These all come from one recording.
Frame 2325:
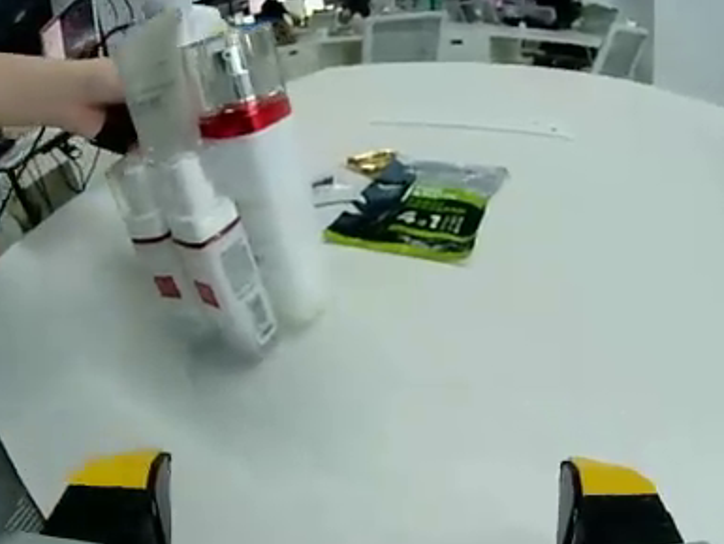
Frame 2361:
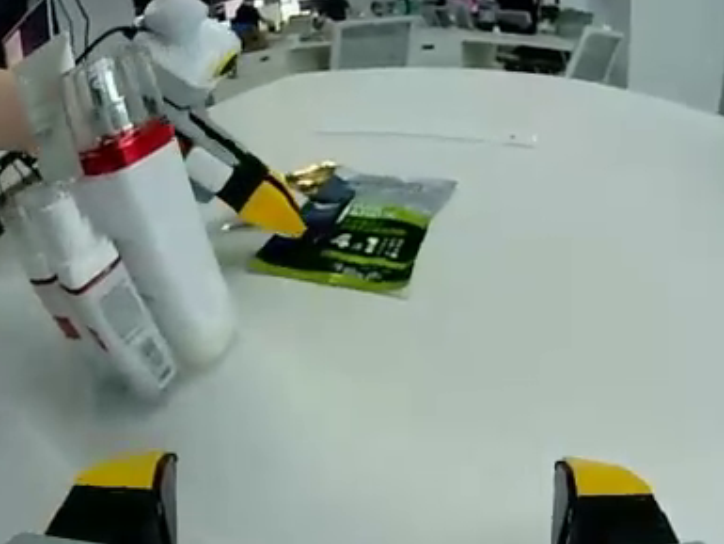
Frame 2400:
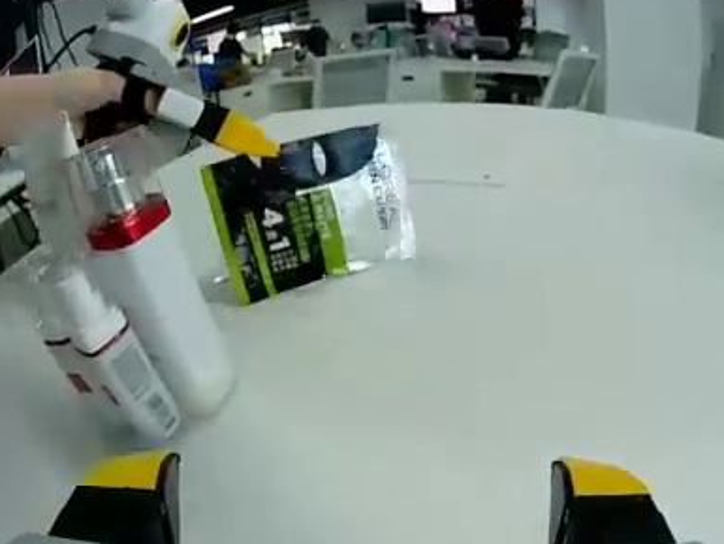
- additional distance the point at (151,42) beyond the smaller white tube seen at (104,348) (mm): 76
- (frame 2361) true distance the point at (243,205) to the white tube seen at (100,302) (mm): 138
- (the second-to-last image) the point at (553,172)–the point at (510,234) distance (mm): 139
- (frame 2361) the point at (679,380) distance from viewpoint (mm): 155
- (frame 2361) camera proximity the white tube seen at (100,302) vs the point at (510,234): white tube seen at (100,302)
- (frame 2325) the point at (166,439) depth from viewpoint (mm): 177
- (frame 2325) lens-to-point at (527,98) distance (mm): 599
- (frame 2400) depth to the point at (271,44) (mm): 4905
